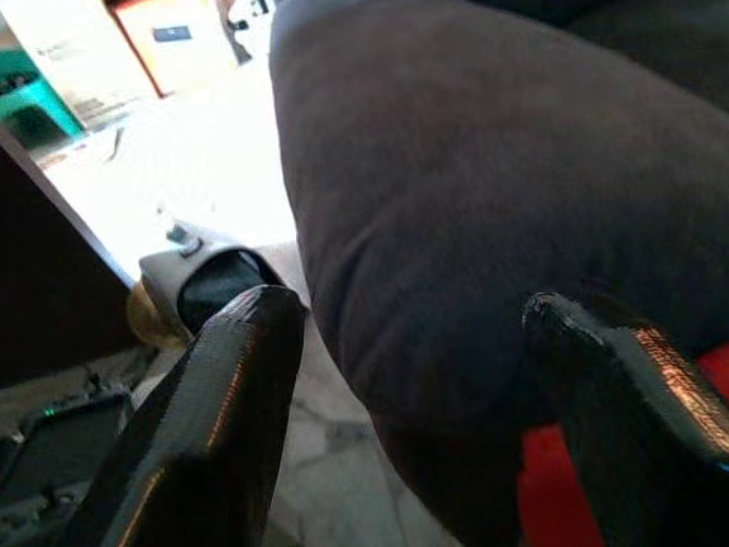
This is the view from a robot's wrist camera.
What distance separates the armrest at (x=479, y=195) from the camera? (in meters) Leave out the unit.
0.208
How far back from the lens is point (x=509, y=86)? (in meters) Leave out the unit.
0.259
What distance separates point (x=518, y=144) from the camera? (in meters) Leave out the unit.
0.220
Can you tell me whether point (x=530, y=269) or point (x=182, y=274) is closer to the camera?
point (x=530, y=269)
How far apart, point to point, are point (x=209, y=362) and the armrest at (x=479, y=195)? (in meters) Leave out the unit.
0.160
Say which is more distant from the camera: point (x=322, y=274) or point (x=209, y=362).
point (x=322, y=274)
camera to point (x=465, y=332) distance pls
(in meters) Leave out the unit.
0.190
